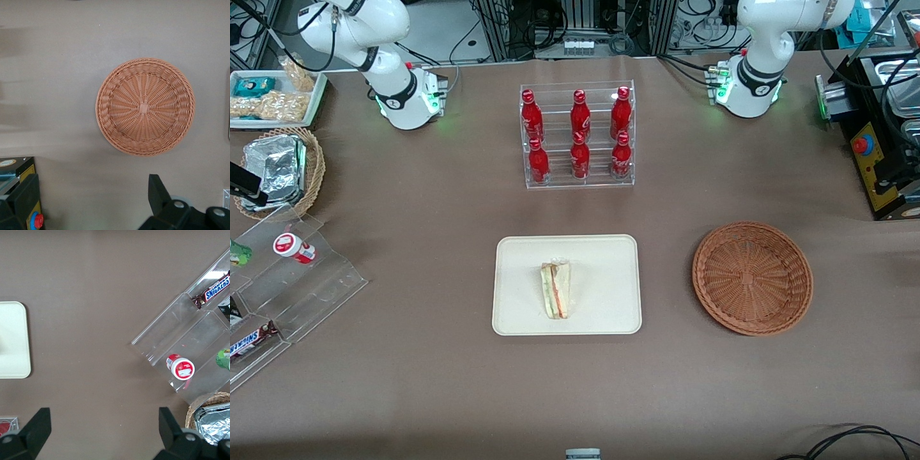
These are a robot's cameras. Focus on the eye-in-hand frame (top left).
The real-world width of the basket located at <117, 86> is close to 29.3 centimeters.
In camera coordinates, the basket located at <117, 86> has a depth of 58.5 centimeters.
